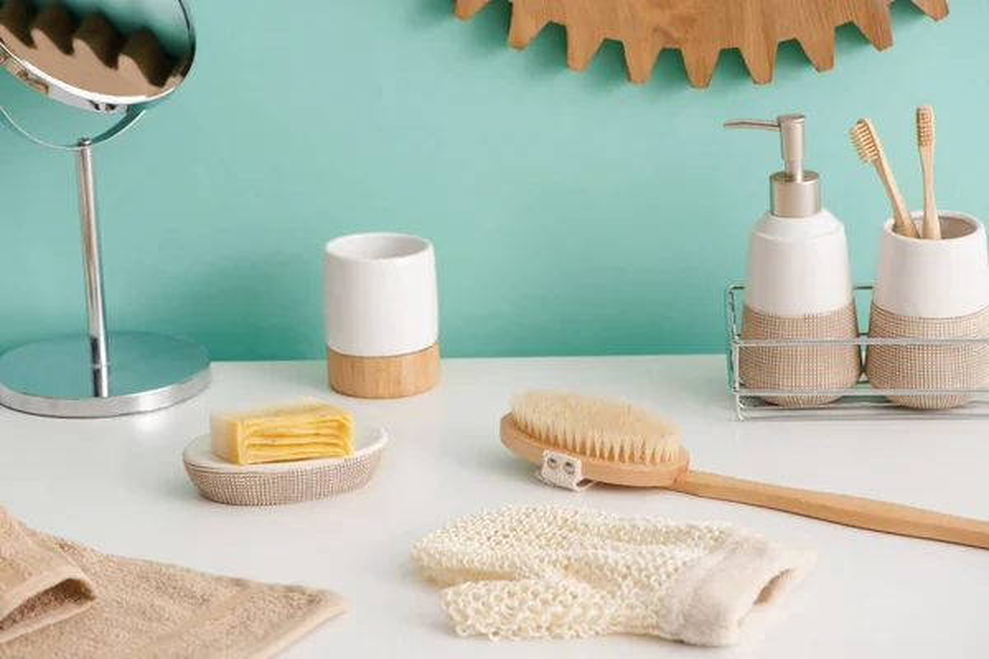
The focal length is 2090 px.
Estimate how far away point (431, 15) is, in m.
1.464
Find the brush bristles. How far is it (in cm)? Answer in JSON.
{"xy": [595, 427], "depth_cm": 126.4}
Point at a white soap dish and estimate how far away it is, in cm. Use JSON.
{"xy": [284, 473], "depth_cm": 123.7}
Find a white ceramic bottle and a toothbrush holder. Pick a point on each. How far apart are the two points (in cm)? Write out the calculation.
White ceramic bottle: pixel (798, 285), depth ≈ 135.3 cm
Toothbrush holder: pixel (381, 315), depth ≈ 140.3 cm
Gap in the image plane ≈ 27.4 cm
Depth gap = 140.3 - 135.3 = 5.0 cm
Straight-line distance = sqrt(gap in the image plane^2 + depth gap^2) = sqrt(27.4^2 + 5.0^2) = 27.9 cm
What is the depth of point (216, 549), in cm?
120.1
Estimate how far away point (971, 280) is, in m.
1.333
